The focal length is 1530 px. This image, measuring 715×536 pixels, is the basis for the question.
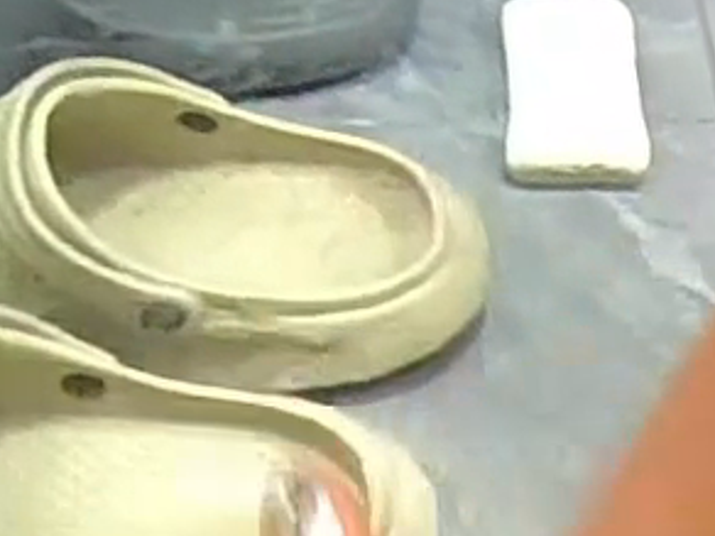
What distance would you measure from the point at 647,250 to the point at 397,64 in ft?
0.463

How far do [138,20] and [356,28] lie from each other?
0.092 m

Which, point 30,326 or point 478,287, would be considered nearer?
point 30,326

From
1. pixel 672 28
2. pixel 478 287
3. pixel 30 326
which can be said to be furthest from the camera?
pixel 672 28

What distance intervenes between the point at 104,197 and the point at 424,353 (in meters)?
0.146

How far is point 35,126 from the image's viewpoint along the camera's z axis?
1.721ft

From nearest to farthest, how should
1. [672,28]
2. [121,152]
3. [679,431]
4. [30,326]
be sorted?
[679,431] → [30,326] → [121,152] → [672,28]

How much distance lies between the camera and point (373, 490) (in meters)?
0.523

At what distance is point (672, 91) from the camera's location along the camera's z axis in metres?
0.669

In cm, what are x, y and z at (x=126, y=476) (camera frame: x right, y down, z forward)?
(-7.8, 7.1, 53.2)

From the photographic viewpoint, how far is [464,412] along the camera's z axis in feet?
1.883

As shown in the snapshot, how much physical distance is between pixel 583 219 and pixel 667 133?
6.1 centimetres

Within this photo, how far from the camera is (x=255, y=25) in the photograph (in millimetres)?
657

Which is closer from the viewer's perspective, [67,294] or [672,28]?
[67,294]

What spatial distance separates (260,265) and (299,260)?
0.050 feet

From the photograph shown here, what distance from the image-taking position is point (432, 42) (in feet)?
2.240

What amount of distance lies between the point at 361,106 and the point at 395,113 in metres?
0.015

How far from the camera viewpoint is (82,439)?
0.531 meters

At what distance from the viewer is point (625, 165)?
2.082 feet

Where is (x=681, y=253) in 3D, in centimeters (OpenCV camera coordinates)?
(13.3, -0.6, 61.5)

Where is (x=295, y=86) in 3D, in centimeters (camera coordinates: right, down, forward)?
(-2.7, -7.8, 66.0)

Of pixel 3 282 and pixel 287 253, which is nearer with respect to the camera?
pixel 3 282

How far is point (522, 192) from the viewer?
0.632m
